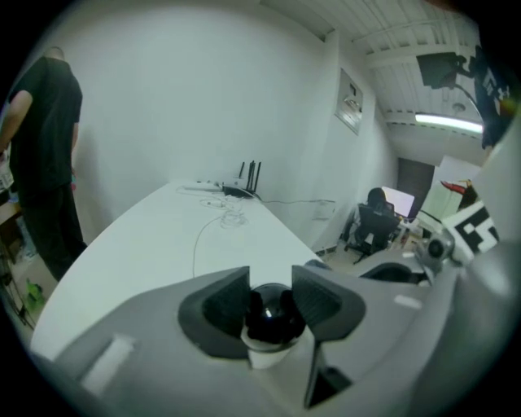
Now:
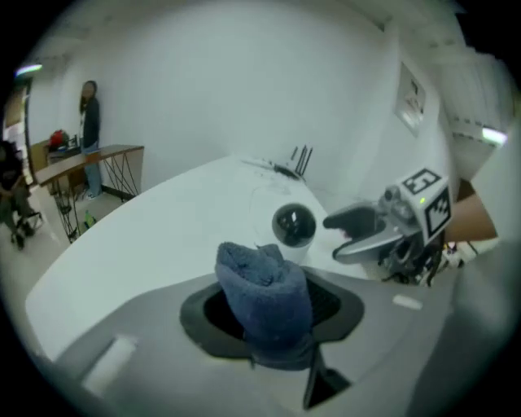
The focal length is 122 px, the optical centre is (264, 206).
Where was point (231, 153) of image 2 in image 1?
[171, 179]
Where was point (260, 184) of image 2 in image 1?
[209, 218]
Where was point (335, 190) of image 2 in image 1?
[289, 198]
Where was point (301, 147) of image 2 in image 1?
[248, 162]
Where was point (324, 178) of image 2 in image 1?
[276, 189]
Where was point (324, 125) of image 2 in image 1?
[268, 135]
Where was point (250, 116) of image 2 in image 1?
[188, 134]
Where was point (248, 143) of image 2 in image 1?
[189, 165]
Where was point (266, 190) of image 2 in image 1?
[219, 226]
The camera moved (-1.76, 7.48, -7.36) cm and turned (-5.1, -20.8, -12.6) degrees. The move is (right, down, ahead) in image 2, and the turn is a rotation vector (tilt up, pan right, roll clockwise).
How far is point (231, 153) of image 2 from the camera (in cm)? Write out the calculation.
Same point in image 1: (171, 179)
Lens distortion: too large to triangulate
Depth by eye ≈ 94.3 cm
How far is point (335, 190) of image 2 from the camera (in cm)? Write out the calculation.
Same point in image 1: (289, 198)
Lens distortion: too large to triangulate
Depth by eye ≈ 102.6 cm
